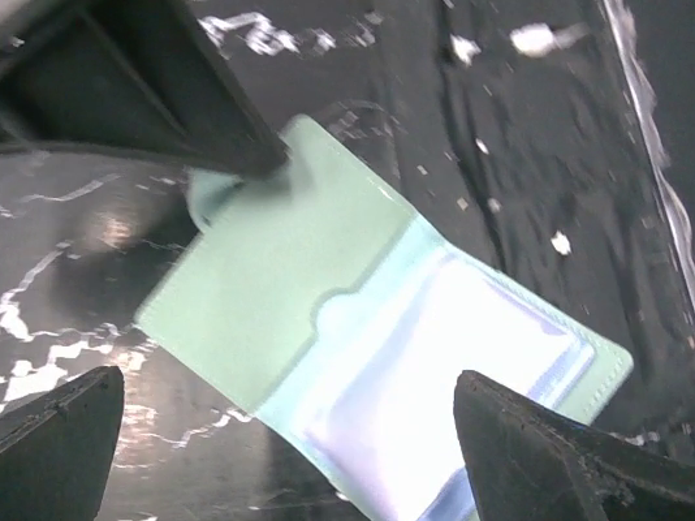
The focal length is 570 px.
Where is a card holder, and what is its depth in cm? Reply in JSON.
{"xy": [322, 306], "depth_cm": 22.1}
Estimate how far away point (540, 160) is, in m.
0.230
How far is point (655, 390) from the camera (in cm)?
20.5
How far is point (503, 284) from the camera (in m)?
0.213
